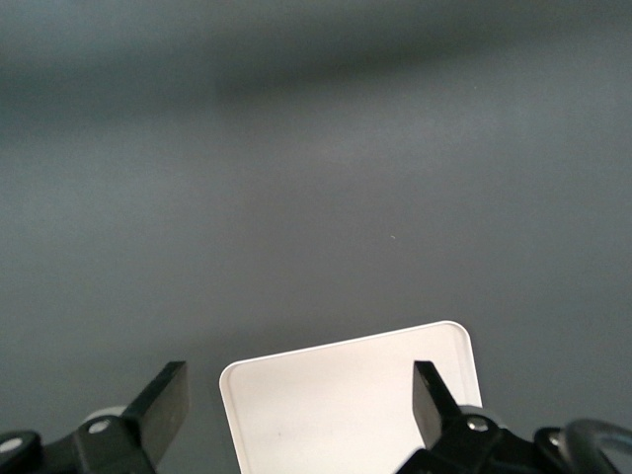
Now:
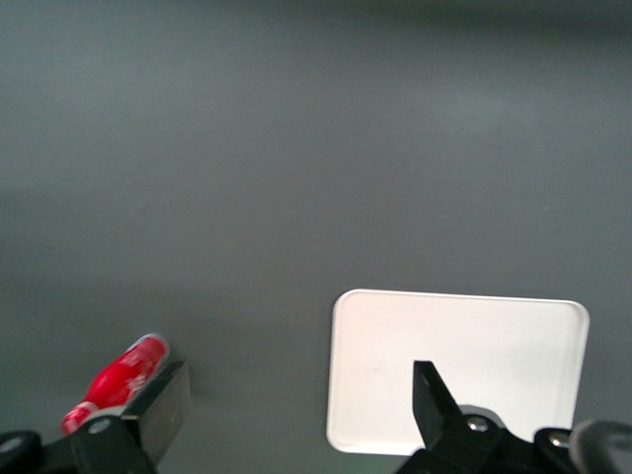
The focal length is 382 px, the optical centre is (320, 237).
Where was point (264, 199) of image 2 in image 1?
[128, 302]
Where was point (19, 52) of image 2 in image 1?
out of view
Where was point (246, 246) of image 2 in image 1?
[124, 348]
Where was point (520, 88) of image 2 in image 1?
[330, 136]
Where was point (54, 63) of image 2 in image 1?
out of view
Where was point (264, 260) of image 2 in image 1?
[144, 356]
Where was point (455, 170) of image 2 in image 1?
[293, 227]
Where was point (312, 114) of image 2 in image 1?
[148, 213]
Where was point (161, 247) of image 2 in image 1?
[49, 369]
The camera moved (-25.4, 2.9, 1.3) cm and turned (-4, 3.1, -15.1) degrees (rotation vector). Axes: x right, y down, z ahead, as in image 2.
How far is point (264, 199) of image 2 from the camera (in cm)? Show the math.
In image 1: (128, 302)
Lens distortion: small
With the camera's turn undone = (128, 302) rotated by (4, -3.1, 15.1) degrees = (95, 221)
Shift in x = 95 - 264 = -169 px
Pixels from centre = 95 - 320 = -225 px
Depth = (focal length * move right - pixels from centre * move ahead) / shift = (382 * (-25.4) - (-225) * 1.3) / (-169) = (-9702.8 - (-292.5)) / (-169) = -9410.3 / (-169) = 55.7 cm
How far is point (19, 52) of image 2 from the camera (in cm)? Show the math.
In image 1: out of view, so can't triangulate
Estimated depth: about 52.3 cm
